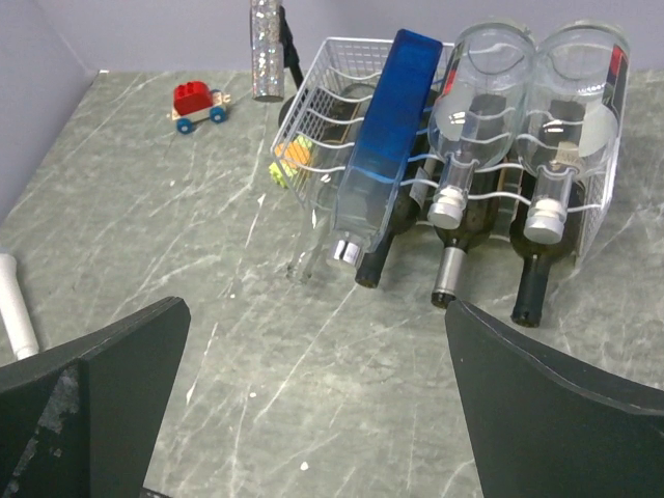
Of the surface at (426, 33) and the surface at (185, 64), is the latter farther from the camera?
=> Yes
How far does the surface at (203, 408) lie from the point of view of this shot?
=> Roughly 0.568 meters from the viewpoint.
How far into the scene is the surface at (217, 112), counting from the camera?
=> Depth: 0.795 meters.
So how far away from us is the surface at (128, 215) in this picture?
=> 0.755 meters, roughly.
